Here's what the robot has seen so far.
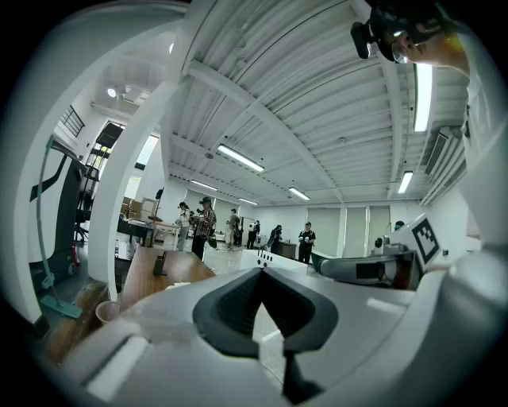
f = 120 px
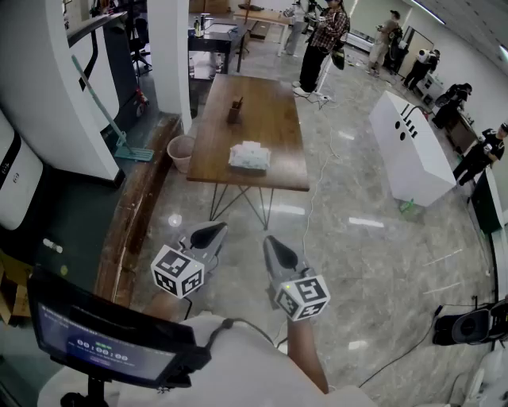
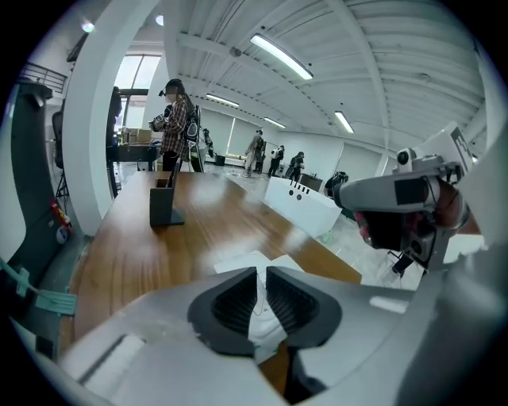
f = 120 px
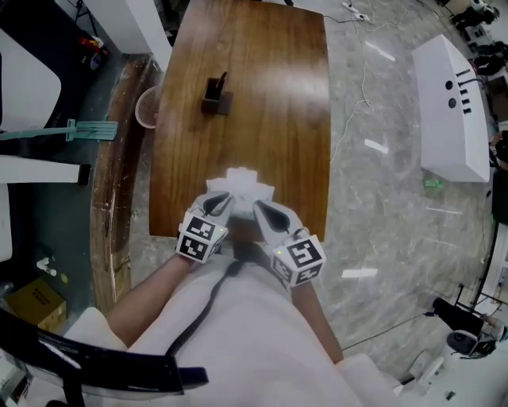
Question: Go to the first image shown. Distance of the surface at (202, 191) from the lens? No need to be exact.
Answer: 5.4 m

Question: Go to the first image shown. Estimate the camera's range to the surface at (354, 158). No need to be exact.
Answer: 2.0 m

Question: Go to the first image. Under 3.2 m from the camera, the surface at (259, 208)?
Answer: nope

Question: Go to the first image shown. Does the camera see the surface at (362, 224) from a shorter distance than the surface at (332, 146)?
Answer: nope

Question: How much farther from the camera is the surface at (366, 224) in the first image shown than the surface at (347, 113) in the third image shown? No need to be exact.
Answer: 1.2 m

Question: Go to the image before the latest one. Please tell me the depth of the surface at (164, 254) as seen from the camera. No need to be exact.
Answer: 0.2 m

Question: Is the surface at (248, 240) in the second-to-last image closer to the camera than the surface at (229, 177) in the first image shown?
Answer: yep

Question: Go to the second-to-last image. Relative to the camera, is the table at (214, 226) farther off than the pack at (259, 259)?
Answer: yep

